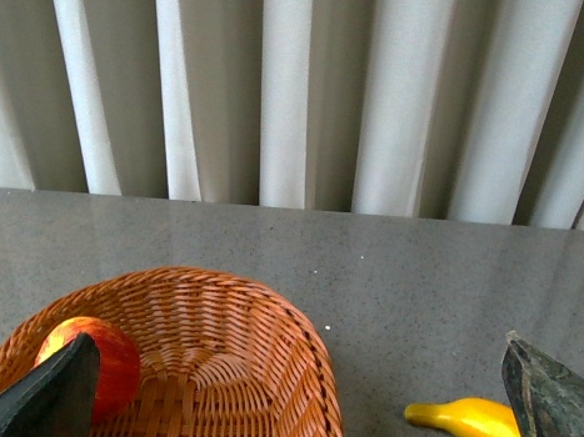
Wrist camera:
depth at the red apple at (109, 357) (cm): 31.3
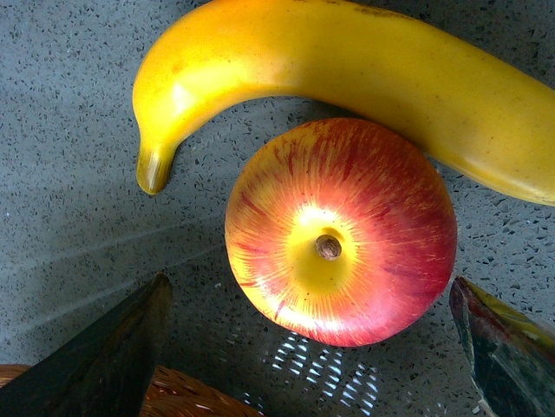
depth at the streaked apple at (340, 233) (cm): 9.7
